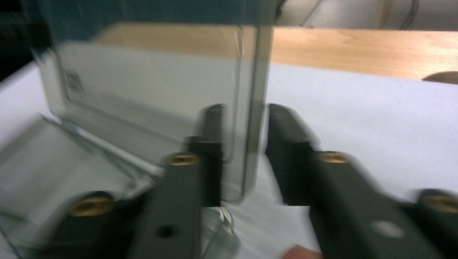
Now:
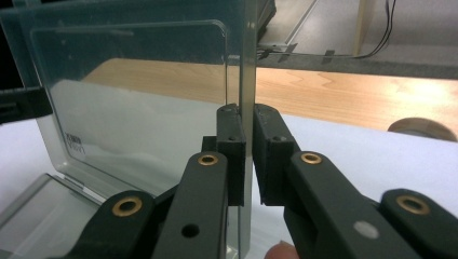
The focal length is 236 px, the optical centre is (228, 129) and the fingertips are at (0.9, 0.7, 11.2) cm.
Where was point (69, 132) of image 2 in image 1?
[70, 70]
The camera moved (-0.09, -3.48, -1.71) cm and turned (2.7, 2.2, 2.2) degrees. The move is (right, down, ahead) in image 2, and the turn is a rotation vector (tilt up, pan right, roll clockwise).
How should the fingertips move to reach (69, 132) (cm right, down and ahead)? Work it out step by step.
Match in image 1: (70, 70)
Lens distortion: small
With the camera's turn undone = (70, 70) rotated by (-2.7, -2.2, -2.2) degrees = (56, 87)
Disparity in y = 87 - 132 = -45 px
Pixels from centre = 87 - 129 = -42 px
Depth = (focal length * move down - pixels from centre * move ahead) / disparity = (236 * (-3.48) - (-42) * (-1.71)) / (-45) = (-821.28 - 71.82) / (-45) = -893.1 / (-45) = 19.8 cm
Right of the camera: about -13.5 cm
Down from the camera: about 0.2 cm
Offset = (right, down, depth) - fingertips = (-13.5, 0.2, 19.8) - (0.9, 0.7, 11.2) = (-14.4, -0.5, 8.6) cm
Is that point where the fingertips would close? no
